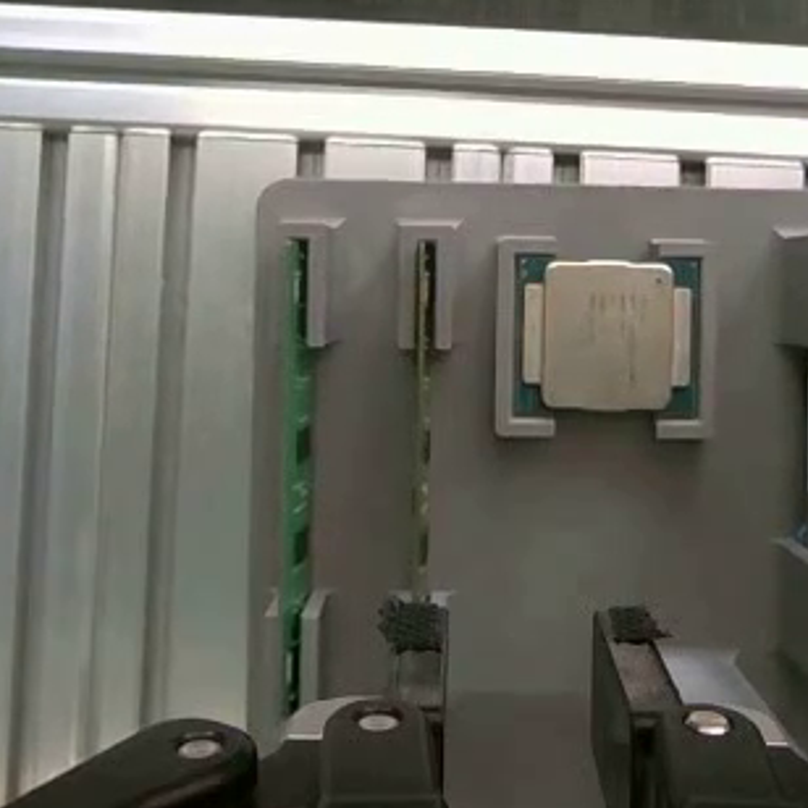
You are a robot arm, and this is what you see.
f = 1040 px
* **the square silver processor seen at (609, 310) est. width:** 3.8 centimeters.
* **the square silver processor seen at (609, 310) depth estimate:** 30.2 centimeters.
